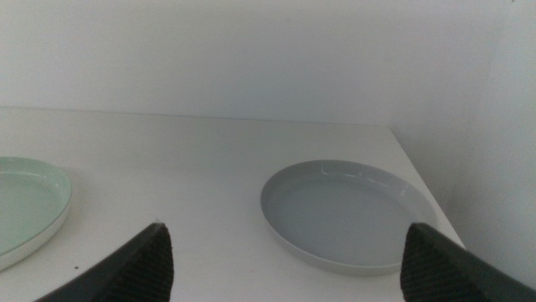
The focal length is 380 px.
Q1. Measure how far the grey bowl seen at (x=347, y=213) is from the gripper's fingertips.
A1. 12.2 inches

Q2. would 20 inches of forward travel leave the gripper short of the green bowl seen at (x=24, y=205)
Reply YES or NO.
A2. NO

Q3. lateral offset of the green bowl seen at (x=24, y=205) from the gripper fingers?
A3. 10.1 inches to the left

